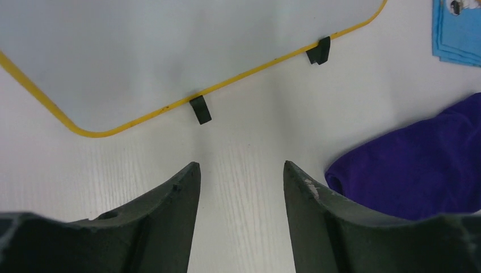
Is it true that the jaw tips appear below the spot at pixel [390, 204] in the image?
no
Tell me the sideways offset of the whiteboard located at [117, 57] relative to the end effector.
left 8.7 centimeters
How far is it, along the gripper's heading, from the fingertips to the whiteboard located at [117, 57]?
7.3 centimeters
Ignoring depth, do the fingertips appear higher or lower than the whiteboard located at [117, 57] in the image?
lower
